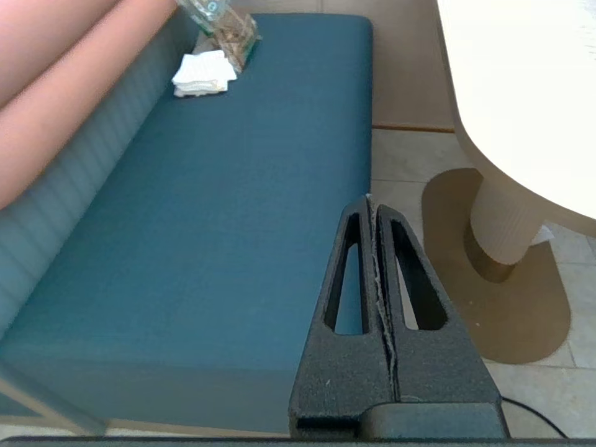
The pedestal at 503,224 — depth? In centimeters, please. Number only. 93.8
How much distance lies between the pedestal at 503,224 and the spot at 328,23, point to point? In centimeters, please. Number only. 81.3
What's the spatial distance between the spot at 380,52 and the spot at 85,144? In centimeters, please. Number only. 104.5
distance camera the spot at 121,187
In centimeters, please. Number only. 81.3
